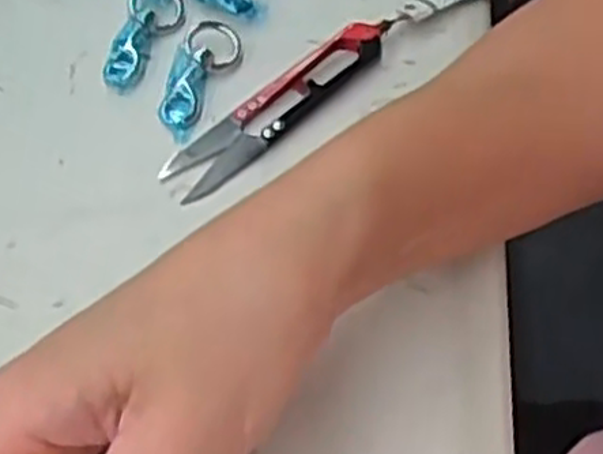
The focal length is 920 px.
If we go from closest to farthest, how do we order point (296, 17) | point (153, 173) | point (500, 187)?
point (500, 187), point (153, 173), point (296, 17)

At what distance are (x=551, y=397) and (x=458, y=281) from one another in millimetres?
197

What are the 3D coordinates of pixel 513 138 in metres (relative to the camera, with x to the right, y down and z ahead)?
(0.067, -0.028, 0.291)

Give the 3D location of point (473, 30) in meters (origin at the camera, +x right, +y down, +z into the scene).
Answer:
(0.073, -0.083, 0.390)

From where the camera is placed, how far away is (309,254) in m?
0.233

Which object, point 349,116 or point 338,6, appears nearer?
point 349,116

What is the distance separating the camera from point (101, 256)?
32.5cm

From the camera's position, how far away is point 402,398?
0.970ft

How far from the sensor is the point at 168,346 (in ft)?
0.715

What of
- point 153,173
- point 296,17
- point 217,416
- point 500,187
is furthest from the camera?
point 296,17

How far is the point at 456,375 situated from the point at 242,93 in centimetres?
14.1

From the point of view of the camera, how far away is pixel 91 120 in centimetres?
35.8

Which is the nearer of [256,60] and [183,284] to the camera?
[183,284]

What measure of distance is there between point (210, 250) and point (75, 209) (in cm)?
11.7

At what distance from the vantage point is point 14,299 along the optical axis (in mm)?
315

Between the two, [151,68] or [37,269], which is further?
[151,68]

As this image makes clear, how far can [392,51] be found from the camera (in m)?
0.374

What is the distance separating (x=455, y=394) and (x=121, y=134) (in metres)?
0.159

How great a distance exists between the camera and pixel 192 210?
0.337 meters

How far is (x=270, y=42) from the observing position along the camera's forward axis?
1.249 feet

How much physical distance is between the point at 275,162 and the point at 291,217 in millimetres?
107

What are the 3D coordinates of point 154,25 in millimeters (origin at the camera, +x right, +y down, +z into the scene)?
(-61, -83, 381)

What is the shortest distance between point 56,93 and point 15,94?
16 millimetres
